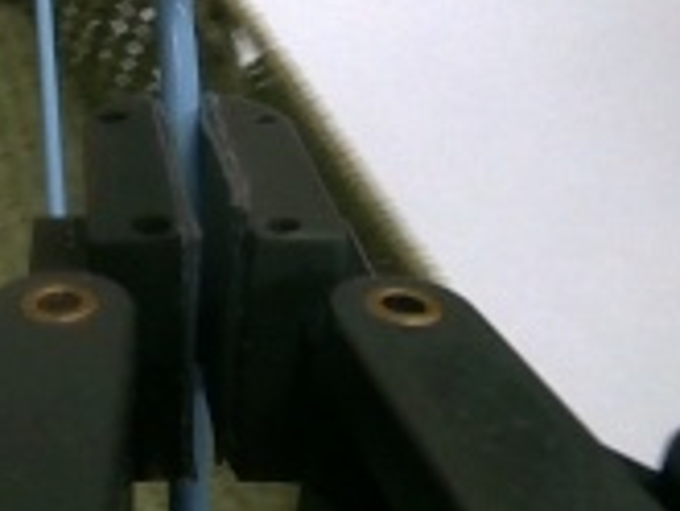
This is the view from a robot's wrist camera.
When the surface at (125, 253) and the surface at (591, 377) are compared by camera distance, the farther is the surface at (591, 377).
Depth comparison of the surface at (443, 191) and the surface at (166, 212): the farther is the surface at (443, 191).
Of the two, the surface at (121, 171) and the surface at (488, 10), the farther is the surface at (488, 10).
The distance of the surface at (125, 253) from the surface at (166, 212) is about 0.8 cm.
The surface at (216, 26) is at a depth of 26.6 cm.
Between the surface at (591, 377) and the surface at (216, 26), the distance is 23.5 cm.
